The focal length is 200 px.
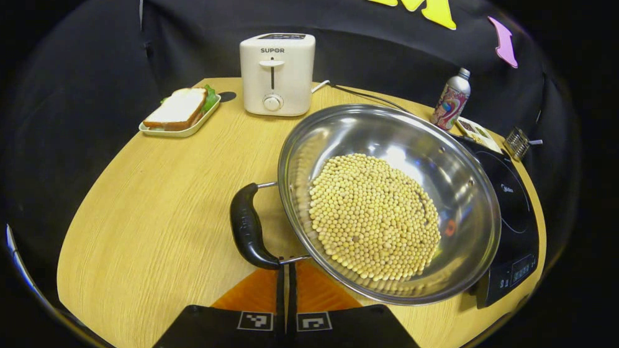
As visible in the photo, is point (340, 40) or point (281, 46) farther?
point (340, 40)

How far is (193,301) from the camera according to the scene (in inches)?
4.85

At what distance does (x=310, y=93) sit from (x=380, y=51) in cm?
38.6

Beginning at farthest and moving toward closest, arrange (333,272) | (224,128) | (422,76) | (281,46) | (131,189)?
(422,76) → (224,128) → (281,46) → (131,189) → (333,272)

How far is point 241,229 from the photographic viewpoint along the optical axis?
126 mm

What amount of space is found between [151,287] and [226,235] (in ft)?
0.363

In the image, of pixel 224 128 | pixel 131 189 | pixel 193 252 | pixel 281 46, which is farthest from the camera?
pixel 224 128

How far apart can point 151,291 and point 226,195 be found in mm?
157

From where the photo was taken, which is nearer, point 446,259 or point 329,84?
point 446,259

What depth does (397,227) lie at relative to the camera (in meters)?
0.204

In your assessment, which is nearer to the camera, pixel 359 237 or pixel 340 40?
pixel 359 237

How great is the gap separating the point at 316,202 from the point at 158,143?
0.278 m

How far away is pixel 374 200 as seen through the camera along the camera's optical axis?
8.95 inches

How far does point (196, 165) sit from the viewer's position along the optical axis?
0.780 ft

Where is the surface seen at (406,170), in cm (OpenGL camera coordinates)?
(14.1, 0.7, -26.4)

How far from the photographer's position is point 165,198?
195mm

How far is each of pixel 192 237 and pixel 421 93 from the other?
0.781m

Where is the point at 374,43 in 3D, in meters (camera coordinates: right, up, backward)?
(0.208, 0.450, -0.457)

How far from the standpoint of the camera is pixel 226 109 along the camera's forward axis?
34.1 cm

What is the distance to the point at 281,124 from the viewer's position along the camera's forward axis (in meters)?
0.323

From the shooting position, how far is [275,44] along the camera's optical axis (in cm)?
22.8

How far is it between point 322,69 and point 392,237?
564 millimetres

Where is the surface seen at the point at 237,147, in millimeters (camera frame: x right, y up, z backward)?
(-104, 45, -272)
